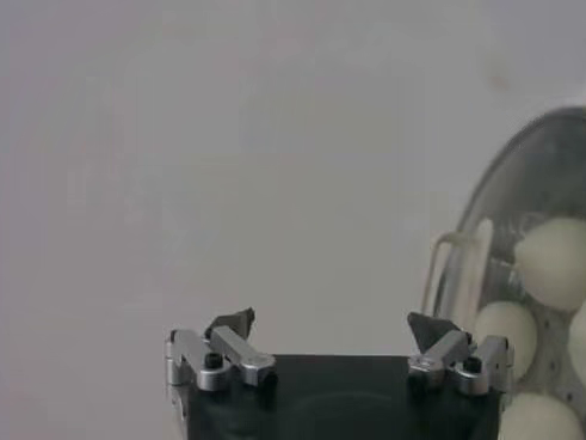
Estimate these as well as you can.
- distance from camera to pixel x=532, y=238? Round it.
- 0.33m
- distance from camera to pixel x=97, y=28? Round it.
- 0.67m
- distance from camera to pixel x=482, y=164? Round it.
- 0.61m
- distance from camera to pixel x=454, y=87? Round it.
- 0.63m
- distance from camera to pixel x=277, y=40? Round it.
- 0.65m
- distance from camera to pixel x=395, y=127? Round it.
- 0.63m
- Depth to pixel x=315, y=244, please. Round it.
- 0.62m
